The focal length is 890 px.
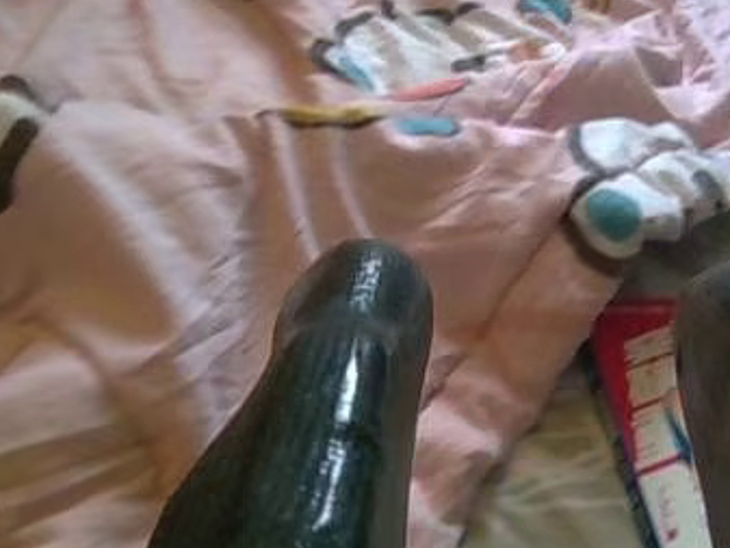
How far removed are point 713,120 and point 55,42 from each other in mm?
426

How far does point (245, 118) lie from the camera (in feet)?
1.404

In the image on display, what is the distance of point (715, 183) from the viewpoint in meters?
0.444

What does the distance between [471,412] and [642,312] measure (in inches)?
4.93

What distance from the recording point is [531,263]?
1.325ft

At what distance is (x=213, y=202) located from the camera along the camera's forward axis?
0.389 m

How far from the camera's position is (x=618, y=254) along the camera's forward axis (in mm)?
392

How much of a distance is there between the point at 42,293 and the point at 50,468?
0.073 metres

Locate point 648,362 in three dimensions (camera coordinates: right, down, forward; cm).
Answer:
(14.0, 4.4, 41.9)

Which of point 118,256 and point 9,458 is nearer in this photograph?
point 9,458

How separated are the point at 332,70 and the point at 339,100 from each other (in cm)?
3.5

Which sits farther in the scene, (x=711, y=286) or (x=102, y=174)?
(x=102, y=174)

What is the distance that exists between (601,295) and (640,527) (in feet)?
0.341

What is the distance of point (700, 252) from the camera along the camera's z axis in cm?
49.4

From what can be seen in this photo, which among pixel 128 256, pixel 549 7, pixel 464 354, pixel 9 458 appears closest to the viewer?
pixel 9 458

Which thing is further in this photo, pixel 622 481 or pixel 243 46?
pixel 243 46

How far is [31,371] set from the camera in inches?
12.97

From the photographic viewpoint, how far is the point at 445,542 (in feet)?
1.108

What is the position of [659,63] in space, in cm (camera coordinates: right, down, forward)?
(20.6, -14.8, 58.8)

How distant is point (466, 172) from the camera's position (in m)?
0.426

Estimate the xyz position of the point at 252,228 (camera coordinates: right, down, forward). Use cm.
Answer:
(-4.9, -2.0, 39.7)

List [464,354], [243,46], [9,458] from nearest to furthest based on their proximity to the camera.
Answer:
[9,458] → [464,354] → [243,46]

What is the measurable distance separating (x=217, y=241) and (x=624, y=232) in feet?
0.595
